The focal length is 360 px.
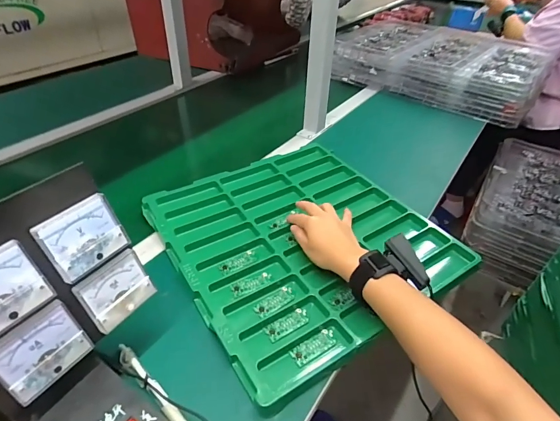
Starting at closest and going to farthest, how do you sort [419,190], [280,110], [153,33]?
[419,190] < [280,110] < [153,33]

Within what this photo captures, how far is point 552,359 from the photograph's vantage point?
56.5cm

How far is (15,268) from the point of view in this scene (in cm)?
28.9

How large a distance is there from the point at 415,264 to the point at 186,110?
841 millimetres

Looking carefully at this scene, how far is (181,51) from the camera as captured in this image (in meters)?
0.987

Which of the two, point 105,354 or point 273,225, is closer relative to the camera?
point 105,354

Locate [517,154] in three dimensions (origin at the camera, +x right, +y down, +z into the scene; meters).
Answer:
(0.694, -0.164, 1.041)

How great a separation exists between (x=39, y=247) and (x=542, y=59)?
1.264m

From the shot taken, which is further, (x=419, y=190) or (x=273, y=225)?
(x=419, y=190)

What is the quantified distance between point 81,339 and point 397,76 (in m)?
1.014

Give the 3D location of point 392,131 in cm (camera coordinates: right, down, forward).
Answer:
(27.9, -19.6, 88.8)

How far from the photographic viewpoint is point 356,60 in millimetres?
1039

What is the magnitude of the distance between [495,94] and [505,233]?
0.355 m

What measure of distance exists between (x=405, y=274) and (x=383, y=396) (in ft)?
2.211

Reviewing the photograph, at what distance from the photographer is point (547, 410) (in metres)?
0.281

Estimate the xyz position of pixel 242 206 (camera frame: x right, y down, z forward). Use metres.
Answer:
(-0.063, -0.007, 0.601)

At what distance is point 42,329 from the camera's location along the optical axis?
0.308m

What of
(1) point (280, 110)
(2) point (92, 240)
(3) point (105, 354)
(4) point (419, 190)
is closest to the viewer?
(2) point (92, 240)

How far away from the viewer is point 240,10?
1428 millimetres

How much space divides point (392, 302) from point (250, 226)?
265 millimetres

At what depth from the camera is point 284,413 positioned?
37.2 cm

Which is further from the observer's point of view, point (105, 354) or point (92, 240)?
point (105, 354)

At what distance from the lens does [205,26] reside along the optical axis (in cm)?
107.6
